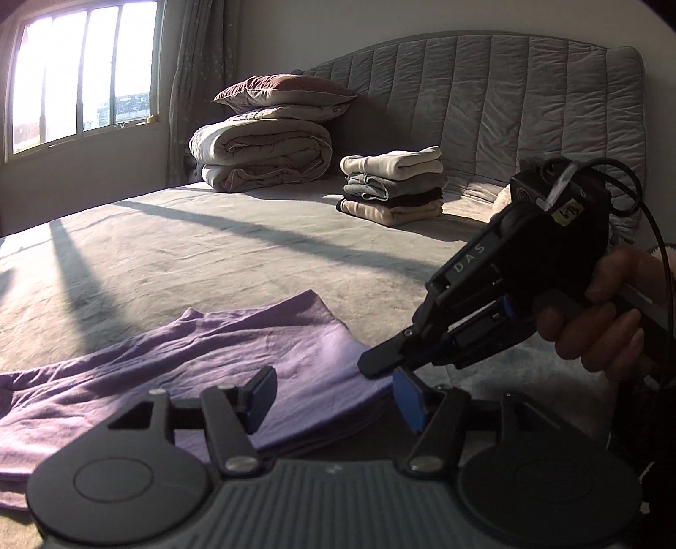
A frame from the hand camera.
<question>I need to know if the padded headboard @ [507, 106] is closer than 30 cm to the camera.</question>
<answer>No.</answer>
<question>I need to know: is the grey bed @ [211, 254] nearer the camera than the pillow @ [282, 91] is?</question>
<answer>Yes.</answer>
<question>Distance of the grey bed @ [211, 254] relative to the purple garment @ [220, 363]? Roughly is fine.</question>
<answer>30 cm.</answer>
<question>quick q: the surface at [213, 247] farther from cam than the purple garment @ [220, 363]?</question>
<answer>Yes.</answer>
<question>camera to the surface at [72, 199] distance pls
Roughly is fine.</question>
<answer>168 cm.</answer>
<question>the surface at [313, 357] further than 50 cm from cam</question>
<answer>No.</answer>
